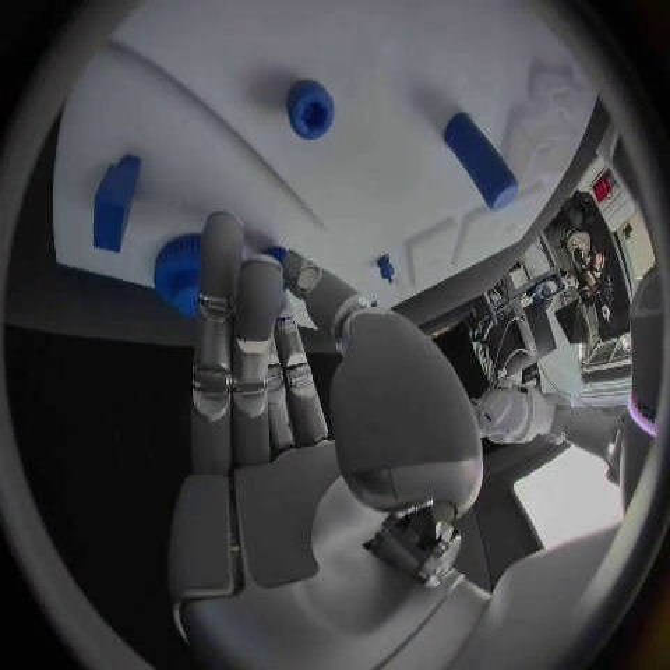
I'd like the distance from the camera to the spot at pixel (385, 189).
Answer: About 9.9 cm from the camera.
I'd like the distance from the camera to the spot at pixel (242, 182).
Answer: About 7.2 cm from the camera.
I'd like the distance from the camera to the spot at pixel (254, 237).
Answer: About 10.5 cm from the camera.
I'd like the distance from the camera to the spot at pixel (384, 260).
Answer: About 16.6 cm from the camera.
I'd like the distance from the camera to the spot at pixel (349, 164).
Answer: About 8.0 cm from the camera.
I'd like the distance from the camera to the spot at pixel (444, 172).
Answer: About 9.1 cm from the camera.
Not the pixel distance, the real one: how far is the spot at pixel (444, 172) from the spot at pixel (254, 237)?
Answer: ~12.7 cm
